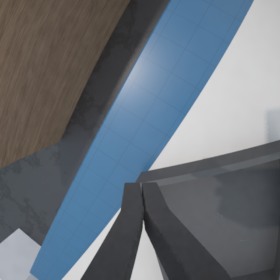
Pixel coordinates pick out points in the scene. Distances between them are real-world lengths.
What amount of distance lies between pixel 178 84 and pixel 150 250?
8.69 inches

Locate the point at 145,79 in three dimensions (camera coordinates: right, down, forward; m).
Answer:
(0.007, -0.063, 0.215)

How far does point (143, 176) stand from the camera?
0.736 ft

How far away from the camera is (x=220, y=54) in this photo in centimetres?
19.2

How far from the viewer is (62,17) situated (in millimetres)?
465

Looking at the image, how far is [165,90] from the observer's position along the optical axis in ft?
0.699

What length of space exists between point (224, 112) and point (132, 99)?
99 mm

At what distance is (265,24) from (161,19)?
0.112 m

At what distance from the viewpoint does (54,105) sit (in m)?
0.718

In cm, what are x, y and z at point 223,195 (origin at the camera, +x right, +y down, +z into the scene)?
(9.7, 6.2, 22.3)

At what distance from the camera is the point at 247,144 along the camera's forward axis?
207mm

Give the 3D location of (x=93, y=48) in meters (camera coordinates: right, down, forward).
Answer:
(-0.171, -0.346, 0.727)

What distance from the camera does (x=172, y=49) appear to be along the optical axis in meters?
0.201

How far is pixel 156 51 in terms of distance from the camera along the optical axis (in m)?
0.205

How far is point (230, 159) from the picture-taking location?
19.7cm
